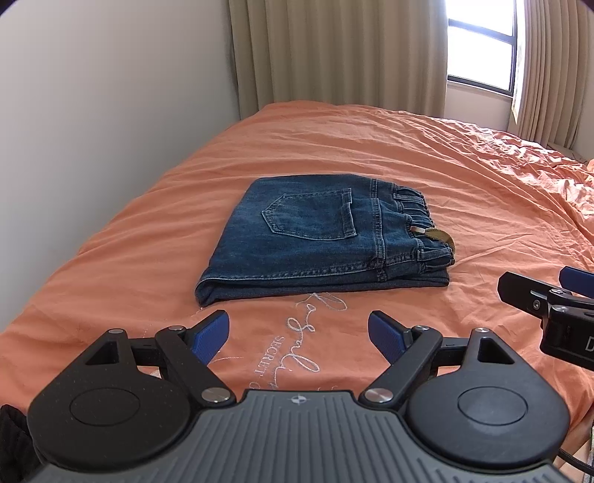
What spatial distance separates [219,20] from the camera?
1201mm

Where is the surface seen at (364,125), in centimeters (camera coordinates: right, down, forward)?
(21.8, -40.7, 83.3)

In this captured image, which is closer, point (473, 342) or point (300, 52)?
point (473, 342)

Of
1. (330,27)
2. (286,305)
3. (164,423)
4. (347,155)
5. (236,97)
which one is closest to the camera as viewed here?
(164,423)

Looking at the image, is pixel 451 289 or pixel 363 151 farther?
pixel 363 151

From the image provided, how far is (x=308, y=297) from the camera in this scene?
307 millimetres

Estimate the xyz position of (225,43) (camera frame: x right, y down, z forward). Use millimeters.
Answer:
(-451, -1273, 1329)

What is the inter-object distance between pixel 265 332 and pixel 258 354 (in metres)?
0.027

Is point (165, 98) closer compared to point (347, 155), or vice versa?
point (347, 155)

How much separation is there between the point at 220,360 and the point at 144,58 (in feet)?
3.754

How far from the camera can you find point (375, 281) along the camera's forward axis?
0.322 meters

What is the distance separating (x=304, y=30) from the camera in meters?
1.293

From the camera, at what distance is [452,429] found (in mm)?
44

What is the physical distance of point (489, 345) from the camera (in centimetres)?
8.1

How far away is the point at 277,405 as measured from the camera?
5.8 centimetres

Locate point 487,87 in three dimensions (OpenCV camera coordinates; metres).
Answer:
(1.283, -1.099, 1.315)

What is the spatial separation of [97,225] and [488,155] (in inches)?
50.79

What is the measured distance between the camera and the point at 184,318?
29.1 centimetres

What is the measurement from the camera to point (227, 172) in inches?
22.35

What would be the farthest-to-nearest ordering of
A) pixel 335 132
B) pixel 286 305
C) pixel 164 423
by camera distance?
pixel 335 132 → pixel 286 305 → pixel 164 423

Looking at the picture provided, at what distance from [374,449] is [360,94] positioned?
69.62 inches

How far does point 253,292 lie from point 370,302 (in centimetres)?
13.1

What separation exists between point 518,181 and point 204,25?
62.86 inches
